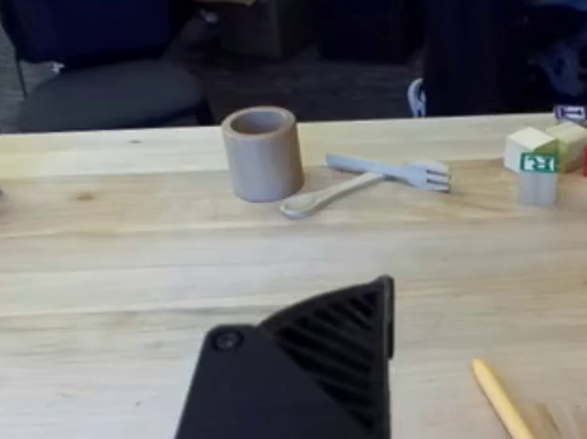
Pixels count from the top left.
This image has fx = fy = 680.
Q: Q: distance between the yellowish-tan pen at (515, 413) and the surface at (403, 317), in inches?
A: 4.1 inches
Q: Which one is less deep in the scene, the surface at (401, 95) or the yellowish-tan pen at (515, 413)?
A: the yellowish-tan pen at (515, 413)
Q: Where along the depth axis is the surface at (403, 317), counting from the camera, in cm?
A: 42.7 centimeters
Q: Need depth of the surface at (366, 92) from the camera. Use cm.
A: 271.3 centimeters
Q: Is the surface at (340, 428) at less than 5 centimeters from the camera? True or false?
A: false
